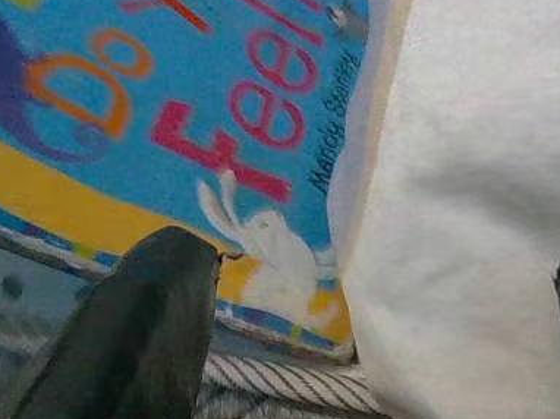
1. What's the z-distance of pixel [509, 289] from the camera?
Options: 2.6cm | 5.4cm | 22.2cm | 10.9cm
10.9cm
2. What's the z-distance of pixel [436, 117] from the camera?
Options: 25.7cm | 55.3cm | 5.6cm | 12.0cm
12.0cm
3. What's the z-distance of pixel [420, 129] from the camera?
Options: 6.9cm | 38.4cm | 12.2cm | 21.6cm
12.2cm
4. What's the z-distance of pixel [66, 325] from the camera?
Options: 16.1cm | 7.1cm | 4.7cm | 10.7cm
7.1cm
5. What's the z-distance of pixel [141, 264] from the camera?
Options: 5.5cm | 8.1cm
8.1cm
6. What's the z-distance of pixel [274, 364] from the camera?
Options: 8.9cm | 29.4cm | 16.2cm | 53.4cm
16.2cm
